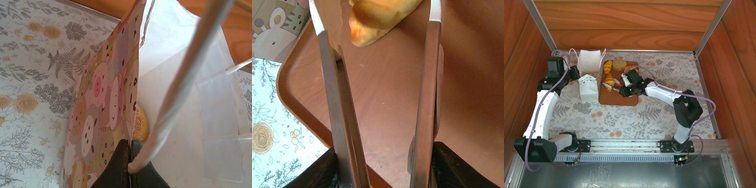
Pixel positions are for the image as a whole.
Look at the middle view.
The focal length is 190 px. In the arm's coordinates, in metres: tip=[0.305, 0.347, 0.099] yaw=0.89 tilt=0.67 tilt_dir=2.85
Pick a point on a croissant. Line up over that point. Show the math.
Croissant: pixel (383, 1)
Going straight down, the gripper lands at: (412, 136)
Error right in the image ~ -0.014 m
Error up in the image ~ 0.113 m
Image right, in the arm's axes = (cos(yaw), sin(yaw)) = (cos(0.89), sin(0.89)) = (0.629, 0.777)
Image up, in the arm's axes = (-sin(yaw), cos(yaw)) = (-0.777, 0.629)
Move = error right * image right + error up * image up = -0.014 * (0.629, 0.777) + 0.113 * (-0.777, 0.629) = (-0.097, 0.060) m
Target = tip + move = (0.305, 0.347) + (-0.097, 0.060) = (0.208, 0.407) m
Distance to move = sqrt((-0.097)**2 + 0.060**2) = 0.114 m
Lined up before the move (within 0.02 m)? 0.114 >= 0.02, so no
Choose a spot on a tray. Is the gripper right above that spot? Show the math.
Tray: pixel (480, 68)
Going straight down, the gripper lands at: (412, 136)
Error right in the image ~ 0.061 m
Error up in the image ~ 0.058 m
Image right, in the arm's axes = (cos(yaw), sin(yaw)) = (cos(0.89), sin(0.89)) = (0.629, 0.777)
Image up, in the arm's axes = (-sin(yaw), cos(yaw)) = (-0.777, 0.629)
Move = error right * image right + error up * image up = 0.061 * (0.629, 0.777) + 0.058 * (-0.777, 0.629) = (-0.007, 0.084) m
Target = tip + move = (0.305, 0.347) + (-0.007, 0.084) = (0.298, 0.431) m
Distance to move = sqrt((-0.007)**2 + 0.084**2) = 0.084 m
Lined up (within 0.02 m)? 0.084 >= 0.02, so no
